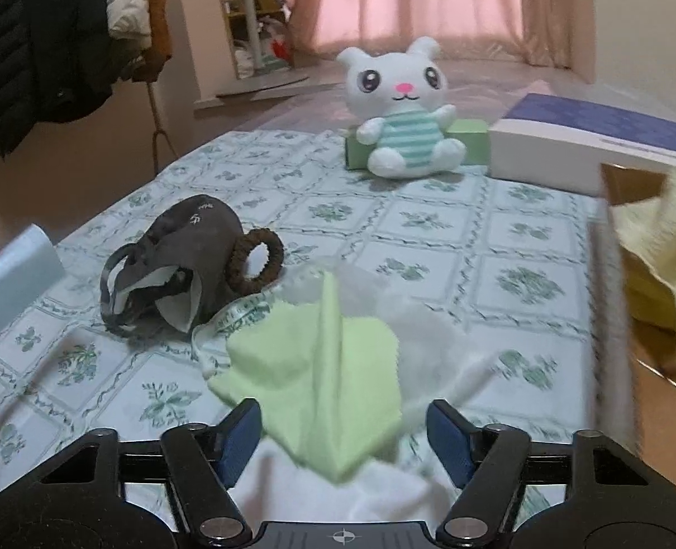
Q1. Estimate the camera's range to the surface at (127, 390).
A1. 0.247 meters.

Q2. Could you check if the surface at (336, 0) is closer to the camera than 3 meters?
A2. Yes.

